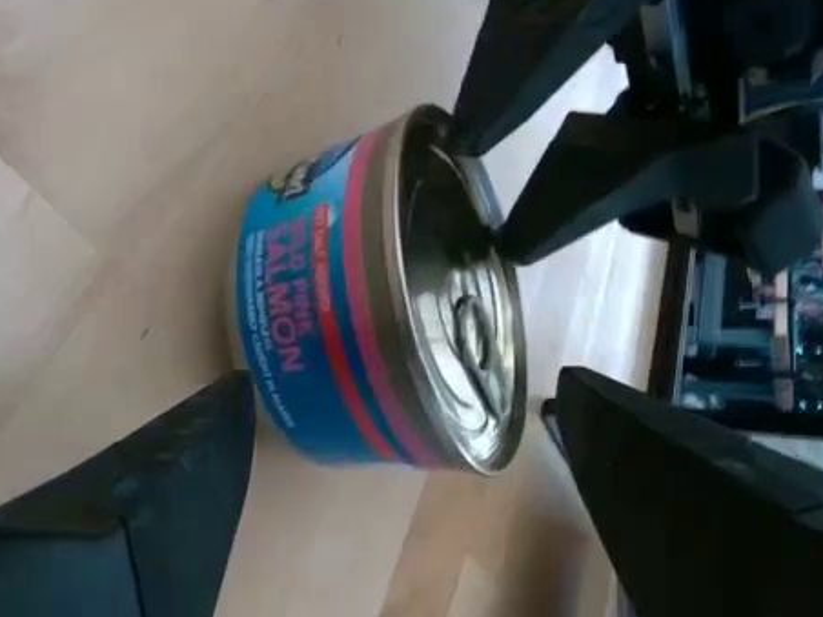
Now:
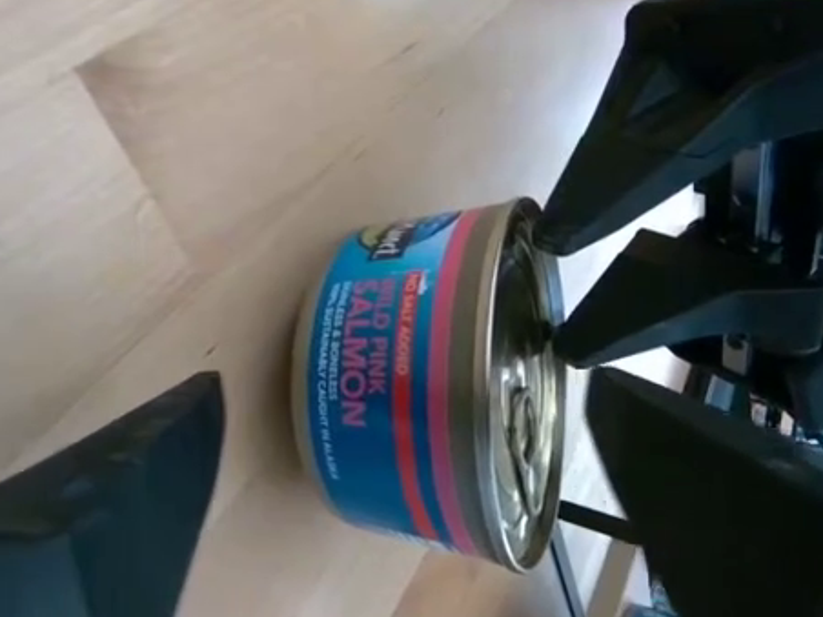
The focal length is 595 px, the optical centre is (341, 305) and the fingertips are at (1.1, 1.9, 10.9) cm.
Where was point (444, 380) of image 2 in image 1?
[365, 308]
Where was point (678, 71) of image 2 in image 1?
out of view
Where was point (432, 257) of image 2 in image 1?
[336, 187]
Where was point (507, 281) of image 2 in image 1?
[422, 195]
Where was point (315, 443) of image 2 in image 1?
[268, 397]
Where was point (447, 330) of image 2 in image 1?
[359, 258]
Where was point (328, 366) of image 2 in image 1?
[258, 318]
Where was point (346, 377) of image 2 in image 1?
[277, 325]
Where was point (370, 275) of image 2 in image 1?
[282, 219]
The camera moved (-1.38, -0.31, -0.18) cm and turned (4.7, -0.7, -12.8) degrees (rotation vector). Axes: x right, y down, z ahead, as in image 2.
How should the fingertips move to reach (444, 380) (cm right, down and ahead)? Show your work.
Same point in image 1: (365, 308)
Lens distortion: small
Without the rotation = (365, 308) rotated by (-4.7, 0.7, 12.8) degrees = (366, 363)
Shift in x = 366 - 444 = -78 px
Pixels from centre = 366 - 341 = 25 px
Depth = (focal length * move right - pixels from centre * move ahead) / shift = (595 * (-1.38) - 25 * (-0.18)) / (-78) = (-821.1 - (-4.5)) / (-78) = -816.6 / (-78) = 10.5 cm
Right of the camera = (x - centre x) * depth / focal length = (444 - 341) * 10.5 / 595 = 1.8 cm
Down from the camera = (y - centre y) * depth / focal length = (380 - 305) * 10.5 / 595 = 1.3 cm
Offset = (right, down, depth) - fingertips = (1.8, 1.3, 10.5) - (1.1, 1.9, 10.9) = (0.7, -0.6, -0.4) cm
Between the fingers? yes
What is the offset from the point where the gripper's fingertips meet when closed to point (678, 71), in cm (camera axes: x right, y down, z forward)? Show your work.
Same point in image 1: out of view, so can't triangulate
Depth by eye ~ 15.7 cm
Right of the camera = (x - centre x) * depth / focal length = (678 - 341) * 15.7 / 595 = 8.9 cm
Down from the camera = (y - centre y) * depth / focal length = (71 - 305) * 15.7 / 595 = -6.2 cm
Offset = (right, down, depth) - fingertips = (8.9, -6.2, 15.7) - (1.1, 1.9, 10.9) = (7.8, -8.1, 4.8) cm
Between the fingers? no
